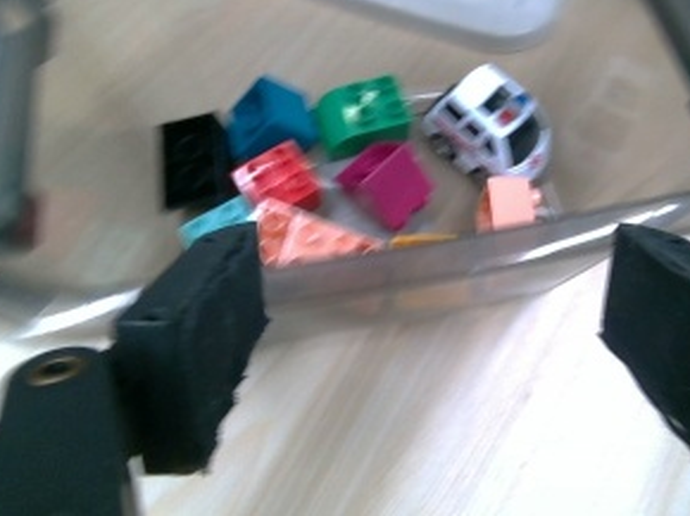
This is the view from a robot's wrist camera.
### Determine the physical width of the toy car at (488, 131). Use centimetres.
6.4 centimetres.

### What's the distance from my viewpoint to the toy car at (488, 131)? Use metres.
0.250 metres.

